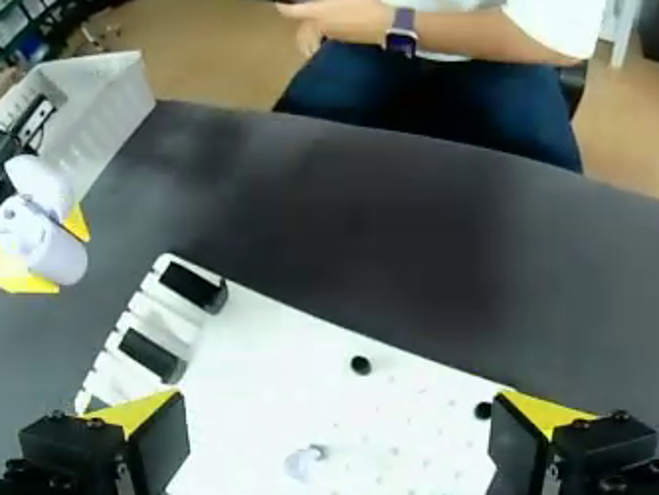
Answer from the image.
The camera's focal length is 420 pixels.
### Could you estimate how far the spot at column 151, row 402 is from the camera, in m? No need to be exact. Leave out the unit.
0.09

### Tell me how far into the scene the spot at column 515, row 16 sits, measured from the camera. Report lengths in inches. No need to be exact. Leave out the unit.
15

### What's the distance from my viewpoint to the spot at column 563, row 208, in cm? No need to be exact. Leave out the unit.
28

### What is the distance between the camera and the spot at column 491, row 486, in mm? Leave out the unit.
202

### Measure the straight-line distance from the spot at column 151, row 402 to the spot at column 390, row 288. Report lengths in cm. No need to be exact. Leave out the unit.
21

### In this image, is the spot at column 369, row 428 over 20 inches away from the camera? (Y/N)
N

